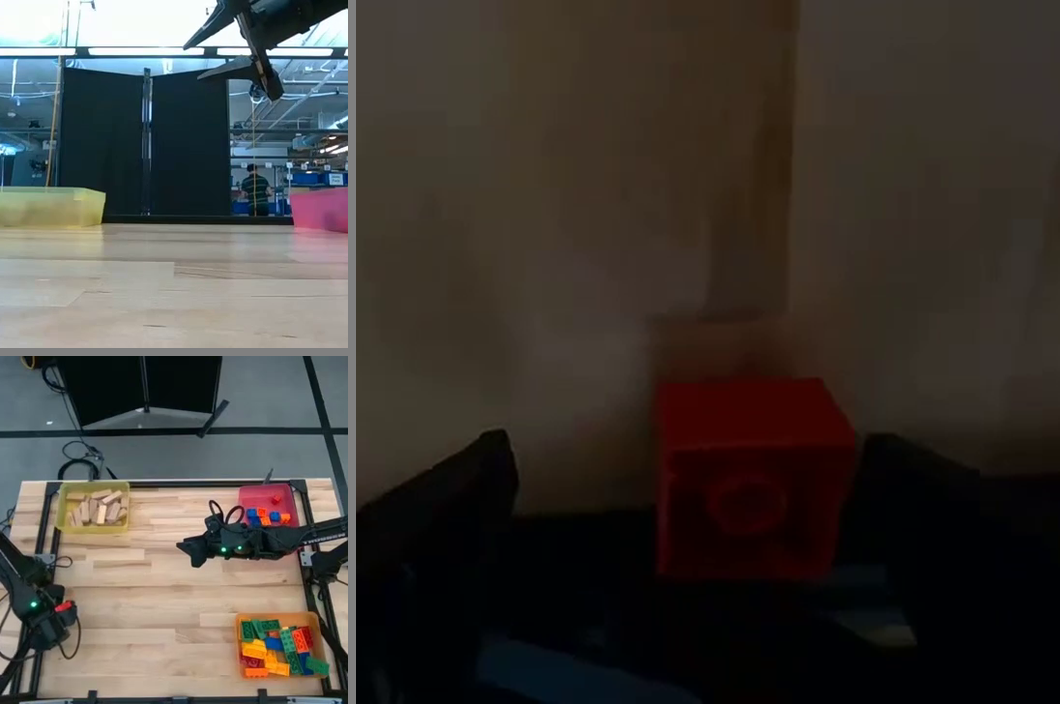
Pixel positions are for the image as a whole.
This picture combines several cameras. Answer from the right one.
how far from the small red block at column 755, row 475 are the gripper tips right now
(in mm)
10mm
